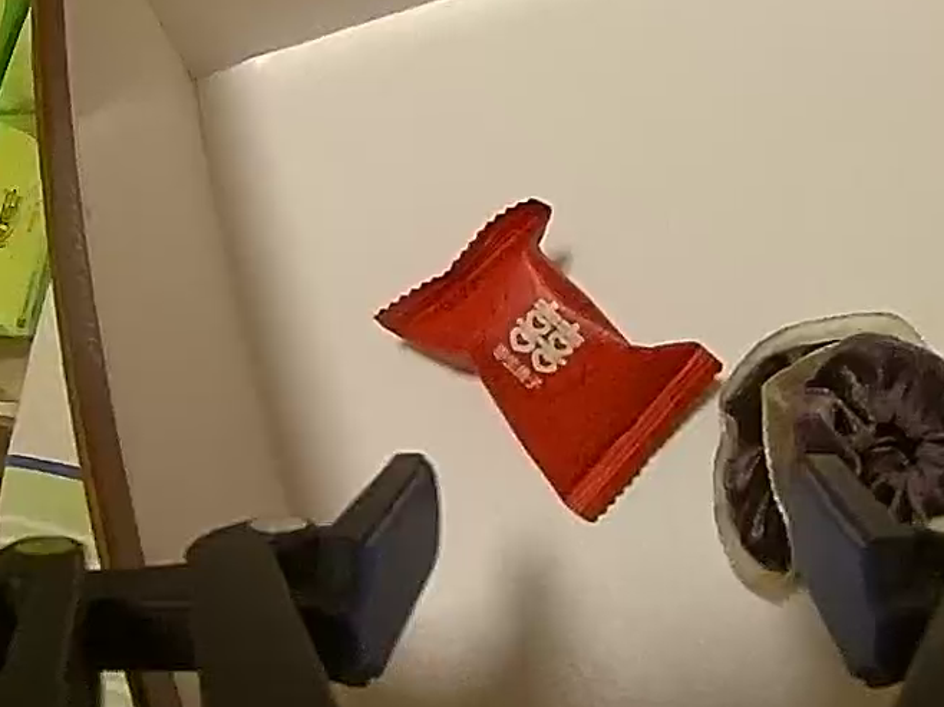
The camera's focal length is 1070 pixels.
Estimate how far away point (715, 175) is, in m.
0.288
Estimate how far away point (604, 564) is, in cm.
23.9
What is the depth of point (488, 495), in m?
0.247
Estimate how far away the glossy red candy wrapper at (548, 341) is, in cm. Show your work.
Actual size ≈ 6.4 cm
Edges: (459, 254), (659, 449)
Size in the image = √((659 - 459)² + (449 - 254)²) = 279 px
Depth = focal length × actual size / size in the image = 1070 × 6.4 / 279 = 24.5 cm
